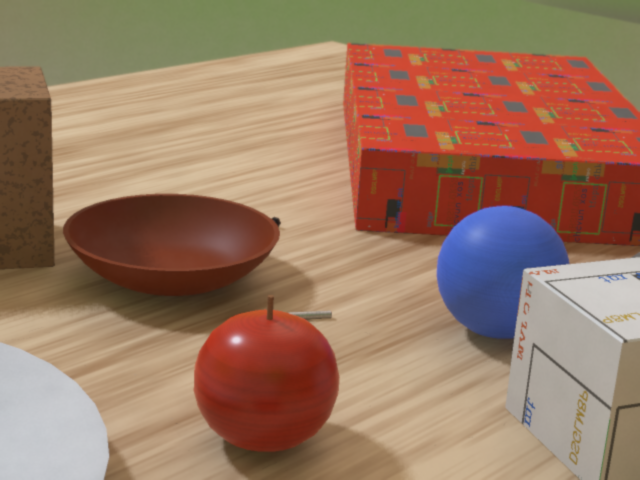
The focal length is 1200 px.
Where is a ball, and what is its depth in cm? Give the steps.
Position in the image: (494, 266)
Edge pixels: (457, 319), (534, 214)
Span in pixels = sqrt((534 - 457)**2 + (319 - 214)**2) = 130 px
True span ~ 6.4 cm
Depth = focal length * true span / span in pixels = 1200 * 6.4 / 130 = 59.1 cm
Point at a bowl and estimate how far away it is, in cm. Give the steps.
Position in the image: (171, 242)
Edge pixels: (69, 245), (275, 245)
Span in pixels = 275 - 69 = 206 px
True span ~ 10.7 cm
Depth = focal length * true span / span in pixels = 1200 * 10.7 / 206 = 62.3 cm
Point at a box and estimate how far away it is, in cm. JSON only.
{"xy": [489, 142], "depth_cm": 75.5}
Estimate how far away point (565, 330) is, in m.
0.492
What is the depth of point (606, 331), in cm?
46.5
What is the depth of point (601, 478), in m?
0.478
